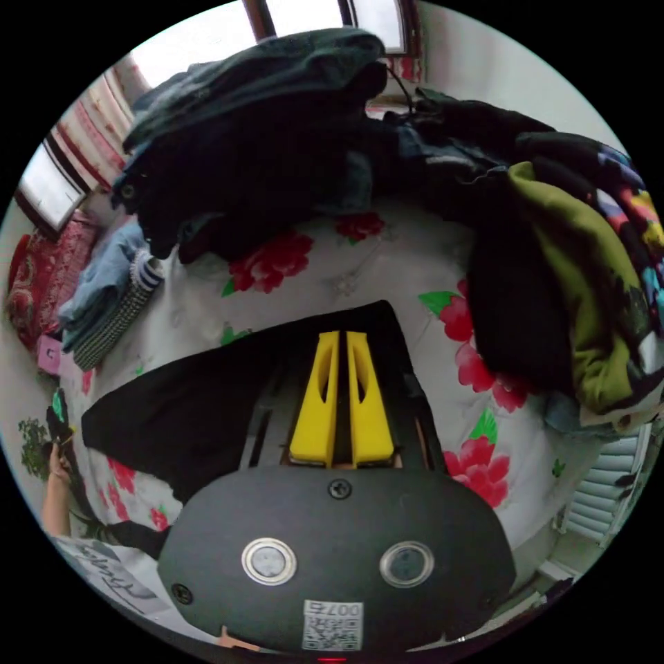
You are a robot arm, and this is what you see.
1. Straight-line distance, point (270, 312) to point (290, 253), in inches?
4.5 inches
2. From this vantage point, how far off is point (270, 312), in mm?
282 millimetres
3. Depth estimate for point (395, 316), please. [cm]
25.4 centimetres
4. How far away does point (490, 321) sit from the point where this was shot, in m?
0.206 metres
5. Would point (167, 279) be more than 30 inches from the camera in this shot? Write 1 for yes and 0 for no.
0
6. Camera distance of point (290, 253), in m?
0.313 metres
